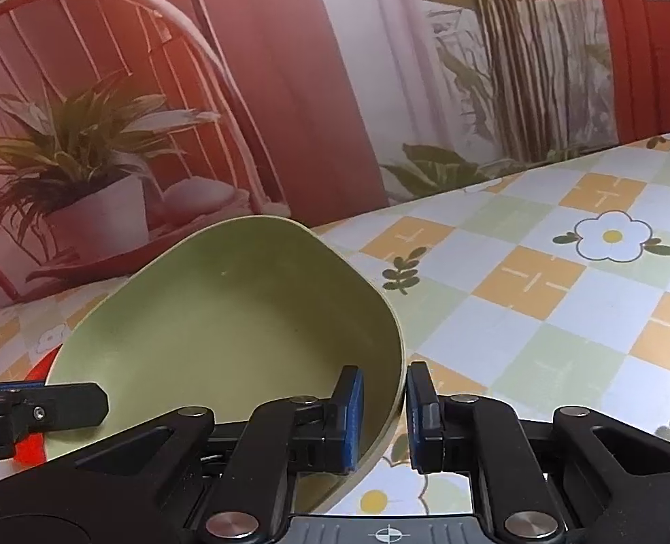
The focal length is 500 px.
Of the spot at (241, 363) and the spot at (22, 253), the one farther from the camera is the spot at (22, 253).
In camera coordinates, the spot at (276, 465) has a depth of 7.4 cm.
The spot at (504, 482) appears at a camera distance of 6.6 cm.
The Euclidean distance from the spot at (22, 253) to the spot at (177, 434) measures 63.4 cm.
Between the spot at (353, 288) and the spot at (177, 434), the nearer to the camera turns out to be the spot at (177, 434).
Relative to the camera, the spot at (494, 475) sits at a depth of 6.8 cm.
